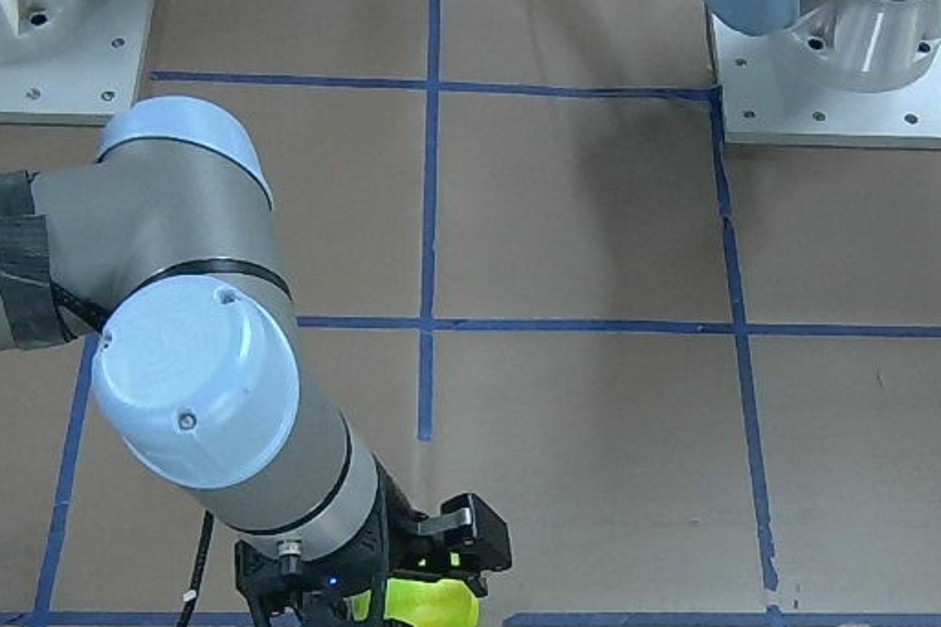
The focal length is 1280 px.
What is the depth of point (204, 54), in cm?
109.8
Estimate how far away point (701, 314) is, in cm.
98.8
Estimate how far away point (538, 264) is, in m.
1.000
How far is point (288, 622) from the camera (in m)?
0.844
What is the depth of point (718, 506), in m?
0.906
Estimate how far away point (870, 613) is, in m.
0.871
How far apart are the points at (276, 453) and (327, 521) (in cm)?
7.2
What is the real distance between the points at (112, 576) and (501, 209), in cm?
41.5
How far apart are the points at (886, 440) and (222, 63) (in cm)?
63.5
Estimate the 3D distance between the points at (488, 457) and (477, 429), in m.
0.027
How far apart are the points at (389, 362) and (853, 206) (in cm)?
40.6
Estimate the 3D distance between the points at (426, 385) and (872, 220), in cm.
39.4
